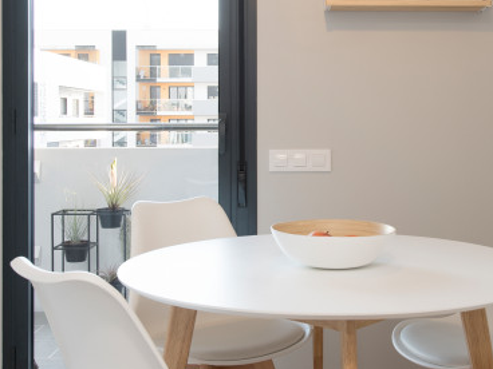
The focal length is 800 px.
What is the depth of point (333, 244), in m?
1.95
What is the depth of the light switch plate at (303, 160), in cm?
318.8
